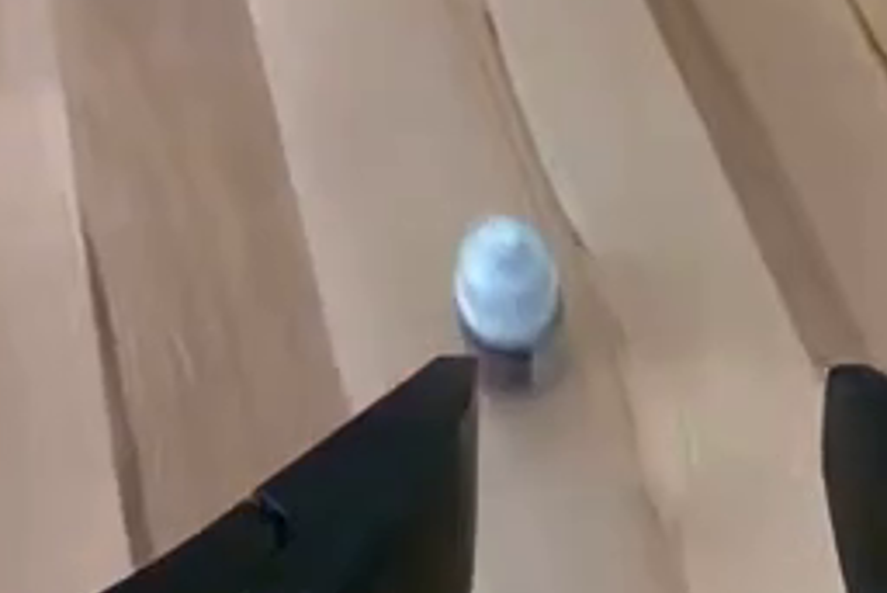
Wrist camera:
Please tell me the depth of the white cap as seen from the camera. 18.5 centimeters
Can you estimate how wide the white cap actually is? 1.7 centimeters
